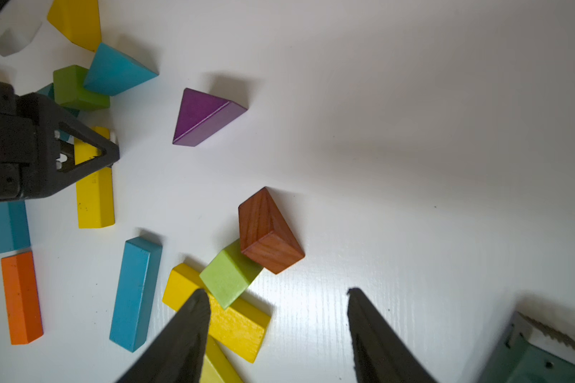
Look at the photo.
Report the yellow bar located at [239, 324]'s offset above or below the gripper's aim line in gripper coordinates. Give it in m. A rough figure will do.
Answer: Go 0.09 m down.
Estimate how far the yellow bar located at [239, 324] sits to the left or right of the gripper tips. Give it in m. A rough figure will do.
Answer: I'd say 0.03 m to the left.
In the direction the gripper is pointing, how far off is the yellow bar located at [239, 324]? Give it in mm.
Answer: About 52 mm, forward only.
